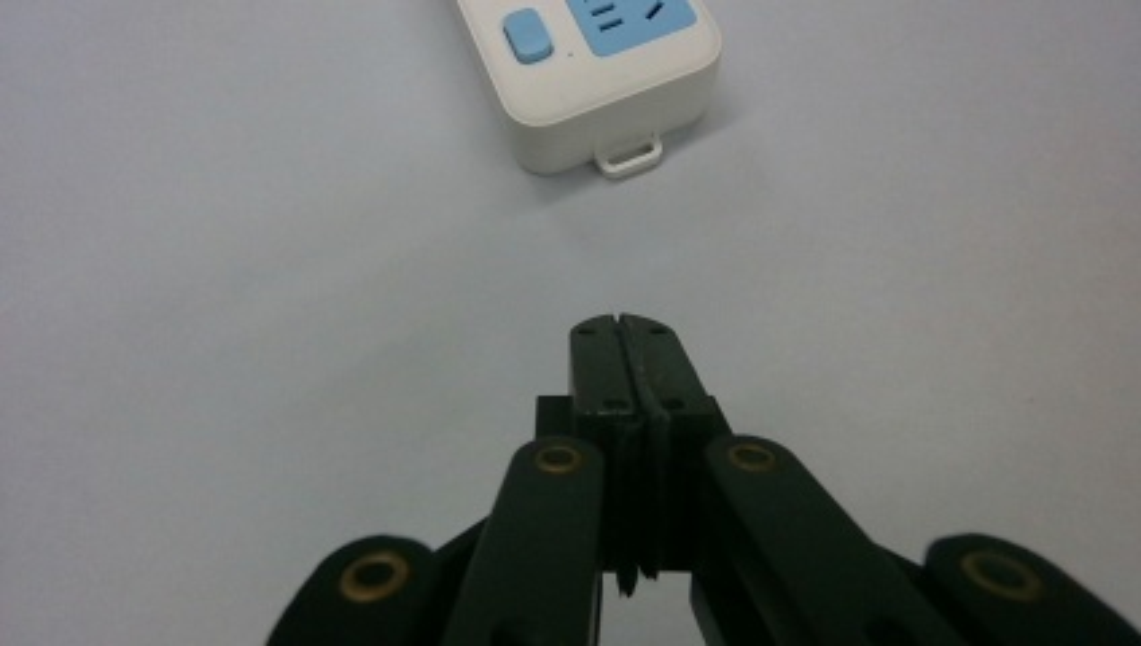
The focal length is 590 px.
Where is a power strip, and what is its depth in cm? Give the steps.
Position in the image: (601, 65)
Endpoints: (493, 88), (711, 88)
Apparent span = 711 - 493 = 218 px
Real span ~ 6.7 cm
Depth = focal length * real span / apparent span = 590 * 6.7 / 218 = 18.1 cm
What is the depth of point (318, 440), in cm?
17.5
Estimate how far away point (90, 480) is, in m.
0.17
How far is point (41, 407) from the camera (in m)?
0.18
